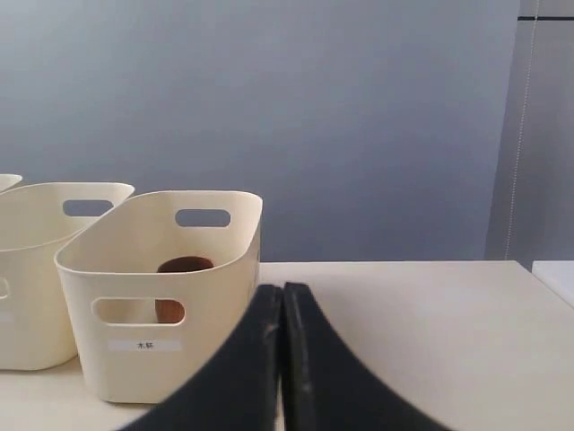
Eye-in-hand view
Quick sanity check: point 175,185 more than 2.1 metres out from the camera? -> no
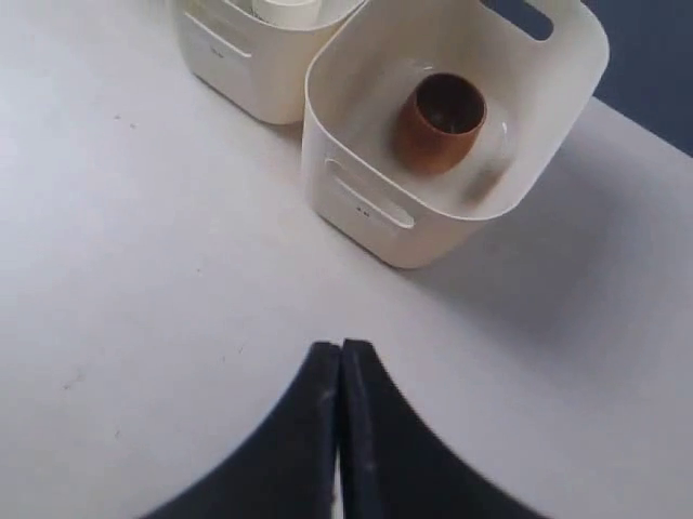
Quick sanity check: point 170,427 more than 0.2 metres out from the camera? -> yes
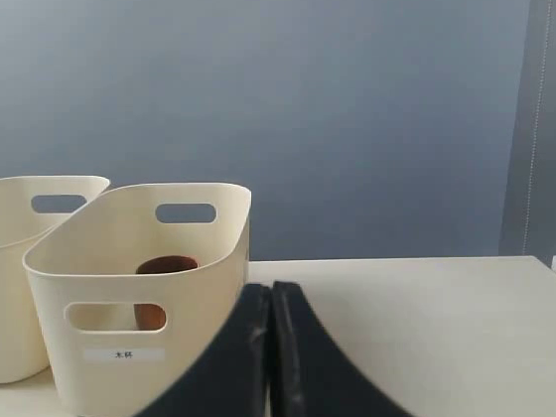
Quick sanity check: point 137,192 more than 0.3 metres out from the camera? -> yes
